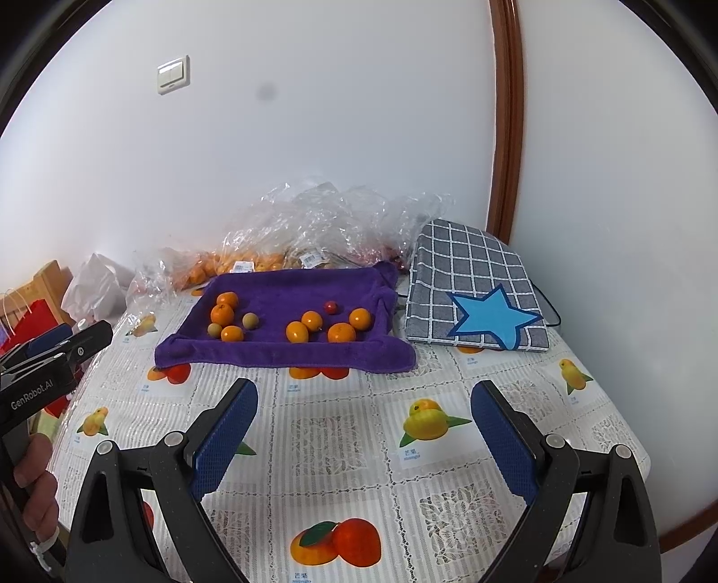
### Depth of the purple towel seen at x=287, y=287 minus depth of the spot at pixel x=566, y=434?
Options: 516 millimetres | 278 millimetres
278 millimetres

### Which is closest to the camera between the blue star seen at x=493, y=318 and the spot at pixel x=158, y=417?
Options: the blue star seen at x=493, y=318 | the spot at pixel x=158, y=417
the spot at pixel x=158, y=417

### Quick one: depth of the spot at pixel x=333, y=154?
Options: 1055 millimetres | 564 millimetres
564 millimetres

